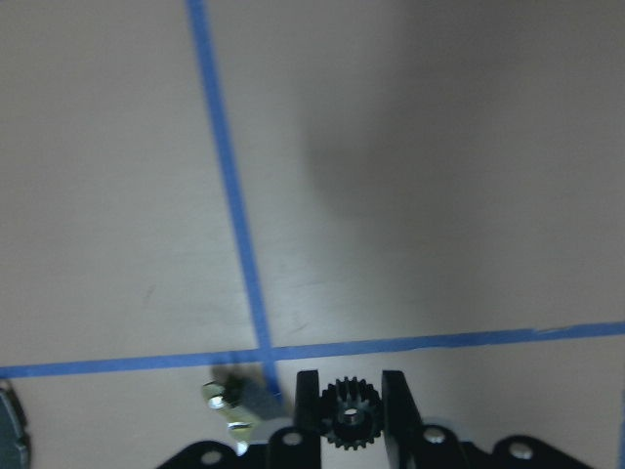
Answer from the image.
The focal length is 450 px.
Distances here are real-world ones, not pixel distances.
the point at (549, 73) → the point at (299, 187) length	152 mm.
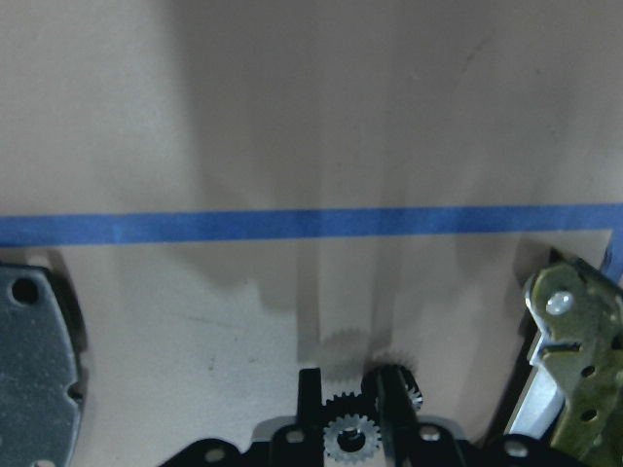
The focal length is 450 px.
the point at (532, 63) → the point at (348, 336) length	105 mm.
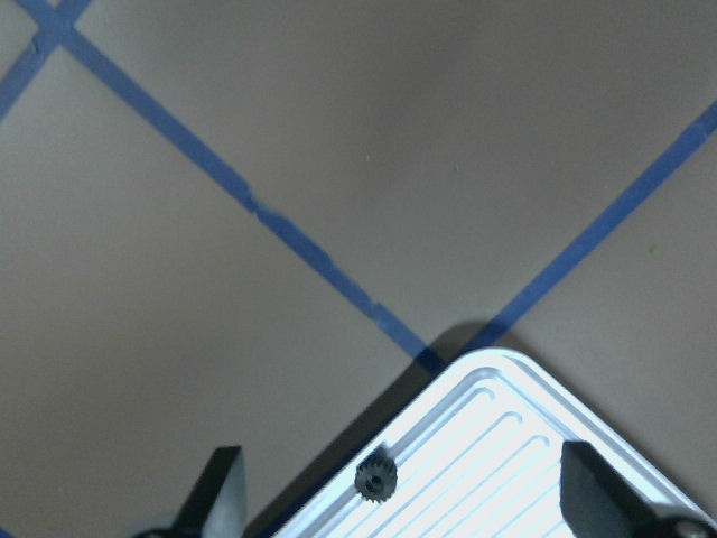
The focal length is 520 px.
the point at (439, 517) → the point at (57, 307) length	224 mm.
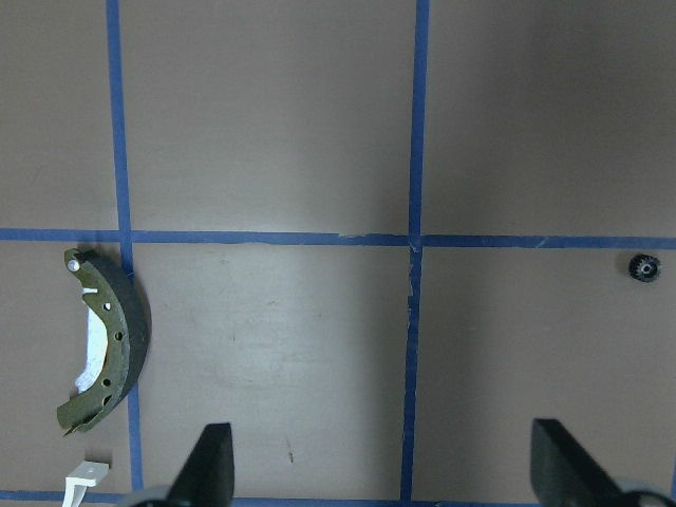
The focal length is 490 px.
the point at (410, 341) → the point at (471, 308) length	58 mm.
